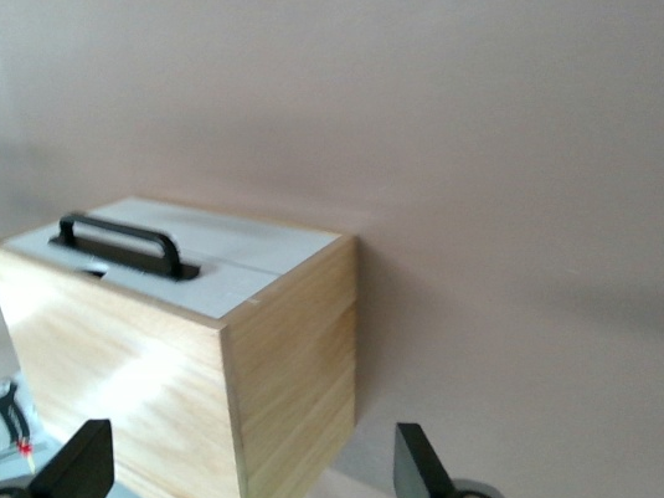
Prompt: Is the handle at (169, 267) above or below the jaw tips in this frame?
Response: above

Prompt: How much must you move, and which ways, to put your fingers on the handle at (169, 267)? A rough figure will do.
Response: 91 millimeters to the left / 22 millimeters up / 258 millimeters forward

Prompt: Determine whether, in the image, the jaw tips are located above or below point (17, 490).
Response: above

